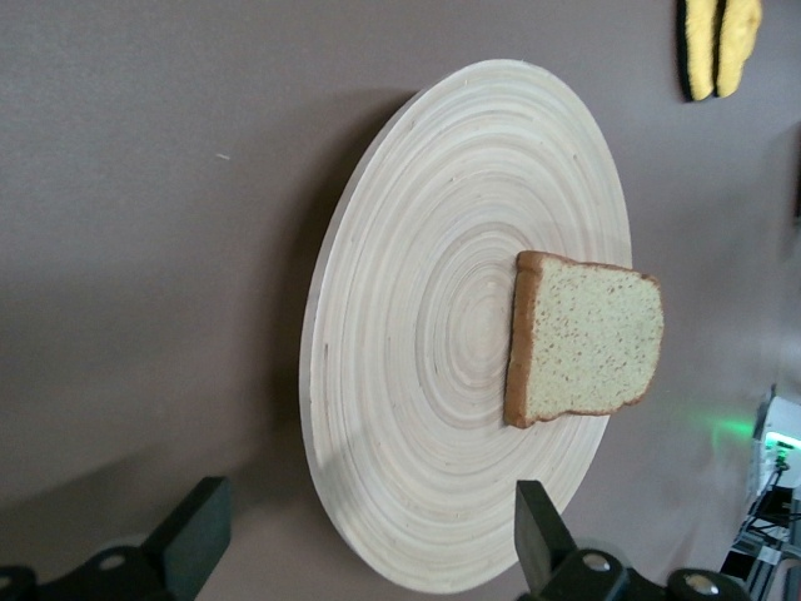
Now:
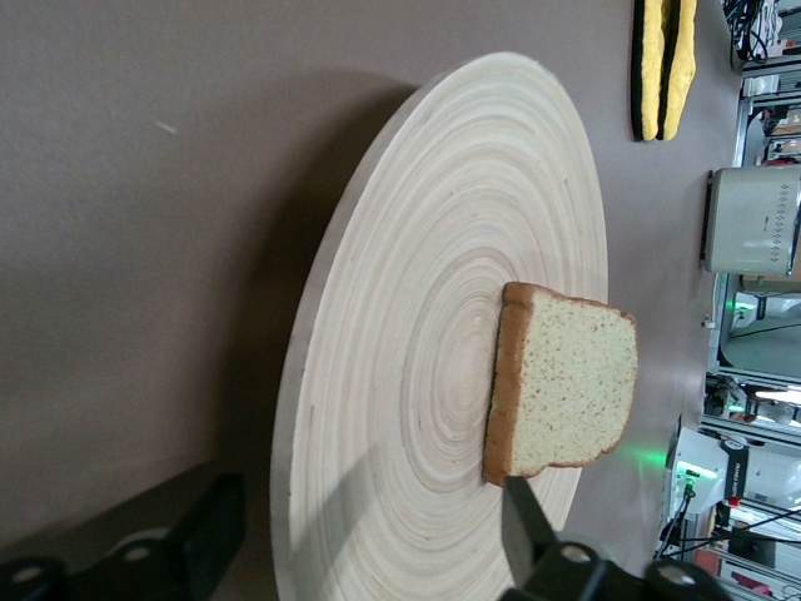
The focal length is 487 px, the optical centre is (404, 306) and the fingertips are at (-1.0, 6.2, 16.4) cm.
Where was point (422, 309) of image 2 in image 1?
[431, 276]
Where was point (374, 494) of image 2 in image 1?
[394, 423]
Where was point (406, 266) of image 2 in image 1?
[411, 242]
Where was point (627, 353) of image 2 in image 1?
[651, 313]
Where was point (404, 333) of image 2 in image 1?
[415, 296]
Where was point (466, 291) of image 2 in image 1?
[476, 260]
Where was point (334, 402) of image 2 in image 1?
[349, 347]
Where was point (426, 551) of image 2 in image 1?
[447, 473]
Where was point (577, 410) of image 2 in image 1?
[595, 364]
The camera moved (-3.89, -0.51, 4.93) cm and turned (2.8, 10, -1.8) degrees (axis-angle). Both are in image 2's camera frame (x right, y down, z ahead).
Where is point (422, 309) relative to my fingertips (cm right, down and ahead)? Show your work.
Match in image 1: (431, 276)
Lens distortion: small
Corrected for the turn = (431, 276) rotated by (-2.8, -10, 1.8) degrees = (346, 299)
Disparity in x = 346 - 422 = -76 px
Pixels from centre = 346 - 404 = -58 px
Depth = (focal length * move right - pixels from centre * move ahead) / disparity = (487 * (-3.89) - (-58) * 4.93) / (-76) = (-1894.43 - (-285.94)) / (-76) = -1608.49 / (-76) = 21.2 cm
Right of the camera = (x - centre x) * depth / focal length = (422 - 404) * 21.2 / 487 = 0.8 cm
Down from the camera = (y - centre y) * depth / focal length = (309 - 306) * 21.2 / 487 = 0.1 cm
From the fingertips = (right, down, depth) - fingertips = (0.8, 0.1, 21.2) - (-1.0, 6.2, 16.4) = (1.8, -6.1, 4.8) cm
If I closed now, would that point be between the fingertips? no
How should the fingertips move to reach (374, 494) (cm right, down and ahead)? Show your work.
Match in image 1: (394, 423)
Lens distortion: small
Corrected for the turn = (394, 423) rotated by (-2.8, -10, 1.8) degrees = (303, 449)
Disparity in x = 303 - 374 = -71 px
Pixels from centre = 303 - 404 = -101 px
Depth = (focal length * move right - pixels from centre * move ahead) / disparity = (487 * (-3.89) - (-101) * 4.93) / (-71) = (-1894.43 - (-497.93)) / (-71) = -1396.5 / (-71) = 19.7 cm
Right of the camera = (x - centre x) * depth / focal length = (374 - 404) * 19.7 / 487 = -1.2 cm
Down from the camera = (y - centre y) * depth / focal length = (494 - 306) * 19.7 / 487 = 7.6 cm
From the fingertips = (right, down, depth) - fingertips = (-1.2, 7.6, 19.7) - (-1.0, 6.2, 16.4) = (-0.2, 1.4, 3.3) cm
If I closed now, would that point be between the fingertips? no
